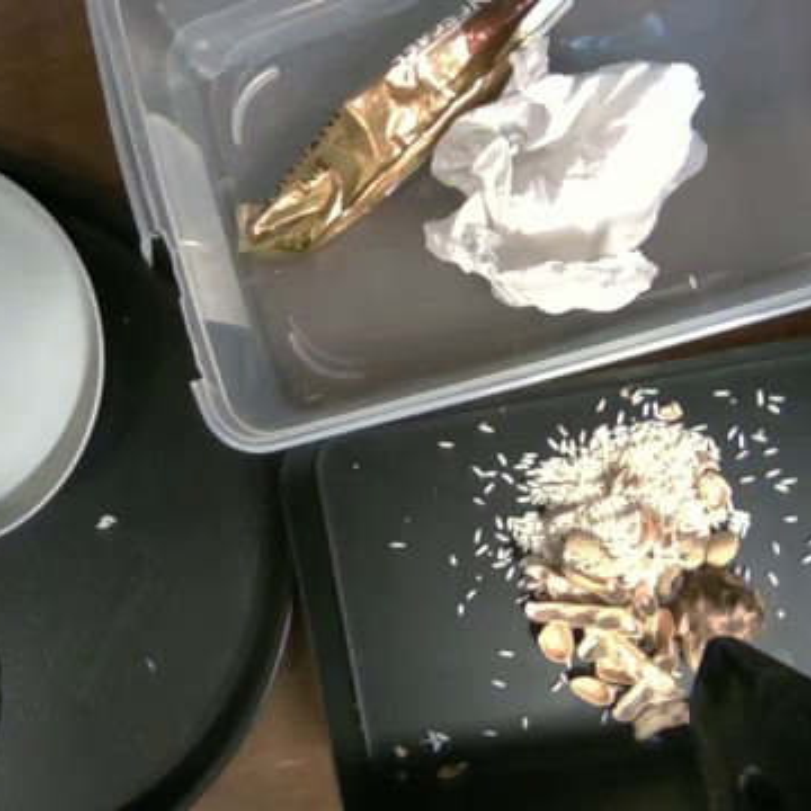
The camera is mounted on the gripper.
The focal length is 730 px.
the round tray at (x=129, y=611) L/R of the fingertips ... Left
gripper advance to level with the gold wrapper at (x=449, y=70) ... 260 millimetres
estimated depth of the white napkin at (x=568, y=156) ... 274 millimetres
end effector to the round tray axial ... 207 millimetres
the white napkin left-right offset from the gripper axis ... 84 millimetres right
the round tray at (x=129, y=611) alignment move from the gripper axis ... 103 millimetres left; 167 millimetres down
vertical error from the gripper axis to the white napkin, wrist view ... 42 millimetres up
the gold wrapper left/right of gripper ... Right
